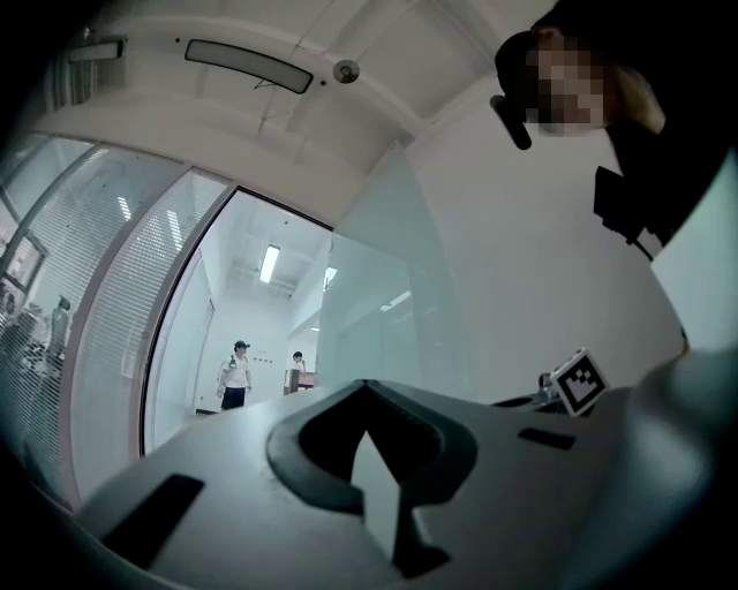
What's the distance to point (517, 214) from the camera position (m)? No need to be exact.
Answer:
0.56
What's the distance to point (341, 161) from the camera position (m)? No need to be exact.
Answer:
2.05
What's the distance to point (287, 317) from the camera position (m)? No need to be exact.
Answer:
4.31
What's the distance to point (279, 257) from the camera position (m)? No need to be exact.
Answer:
3.55
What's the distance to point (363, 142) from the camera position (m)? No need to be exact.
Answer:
1.86
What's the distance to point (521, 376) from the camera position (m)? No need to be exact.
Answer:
0.42
